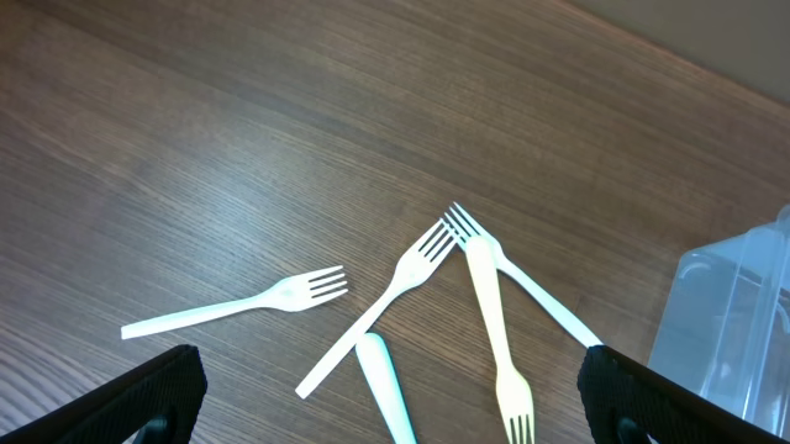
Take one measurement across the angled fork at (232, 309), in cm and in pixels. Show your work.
Real span ≈ 16.8 cm
Opposite edges: (122, 337), (346, 281)
Span in pixels = √((346 − 122)² + (337 − 281)²) = 231 px
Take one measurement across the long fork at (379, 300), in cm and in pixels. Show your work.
Real span ≈ 15.6 cm
Opposite edges: (307, 373), (449, 232)
Span in pixels = √((449 − 307)² + (373 − 232)²) = 200 px
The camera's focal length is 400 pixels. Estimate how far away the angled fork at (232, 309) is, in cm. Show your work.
Depth = focal length × real span ÷ span in pixels = 400 × 16.8 ÷ 231 = 29.1 cm
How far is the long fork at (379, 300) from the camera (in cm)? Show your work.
Depth = focal length × real span ÷ span in pixels = 400 × 15.6 ÷ 200 = 31.2 cm
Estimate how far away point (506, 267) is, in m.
0.330
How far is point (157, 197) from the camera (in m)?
0.323
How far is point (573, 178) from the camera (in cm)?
36.4
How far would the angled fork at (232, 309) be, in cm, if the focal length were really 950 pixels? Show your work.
Depth = focal length × real span ÷ span in pixels = 950 × 16.8 ÷ 231 = 69.1 cm
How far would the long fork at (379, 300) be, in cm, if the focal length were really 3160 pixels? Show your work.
Depth = focal length × real span ÷ span in pixels = 3160 × 15.6 ÷ 200 = 246.5 cm
